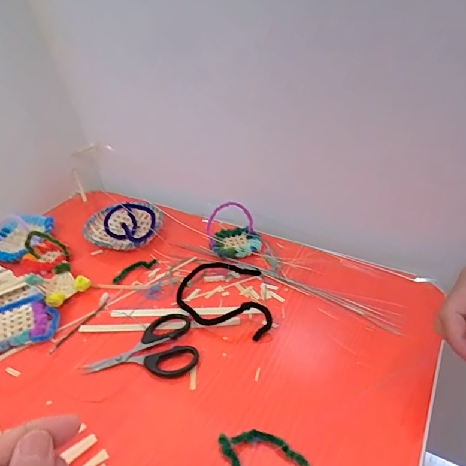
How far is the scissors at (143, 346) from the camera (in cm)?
38.9
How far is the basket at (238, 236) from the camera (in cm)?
51.4
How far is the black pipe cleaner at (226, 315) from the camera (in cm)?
43.7
